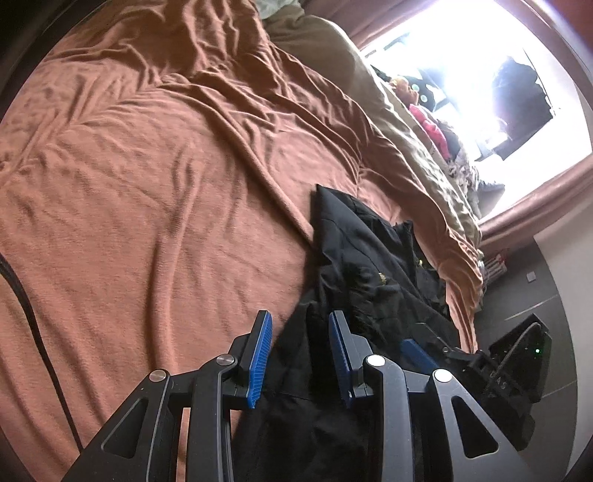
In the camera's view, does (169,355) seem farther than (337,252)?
No

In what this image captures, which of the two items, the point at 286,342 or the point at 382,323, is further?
the point at 382,323

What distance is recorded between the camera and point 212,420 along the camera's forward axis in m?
0.049

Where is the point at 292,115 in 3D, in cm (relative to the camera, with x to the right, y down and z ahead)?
(-0.9, -28.3, 39.8)

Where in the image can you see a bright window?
(482,93)

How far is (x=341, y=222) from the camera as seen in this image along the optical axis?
29.3cm

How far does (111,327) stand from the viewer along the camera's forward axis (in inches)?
4.16

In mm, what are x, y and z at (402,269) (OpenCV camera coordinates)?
(186, 24, 375)

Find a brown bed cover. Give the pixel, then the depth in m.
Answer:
(148, 223), 0.156 m

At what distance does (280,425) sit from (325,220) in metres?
0.231

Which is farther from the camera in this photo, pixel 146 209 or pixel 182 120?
pixel 182 120

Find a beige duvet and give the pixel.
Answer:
(408, 122)

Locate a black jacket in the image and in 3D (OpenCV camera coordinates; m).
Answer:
[356,260], at (0.074, 0.005, 0.281)

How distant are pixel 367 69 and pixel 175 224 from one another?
0.868 metres

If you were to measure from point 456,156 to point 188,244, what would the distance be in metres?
1.759

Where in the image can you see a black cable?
[29, 313]

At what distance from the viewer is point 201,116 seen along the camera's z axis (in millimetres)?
246

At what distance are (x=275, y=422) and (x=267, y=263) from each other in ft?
0.475

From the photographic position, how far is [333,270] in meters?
0.237

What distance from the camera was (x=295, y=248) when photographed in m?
0.256

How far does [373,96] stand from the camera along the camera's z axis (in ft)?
2.159

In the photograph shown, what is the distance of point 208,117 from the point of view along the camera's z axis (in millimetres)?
252
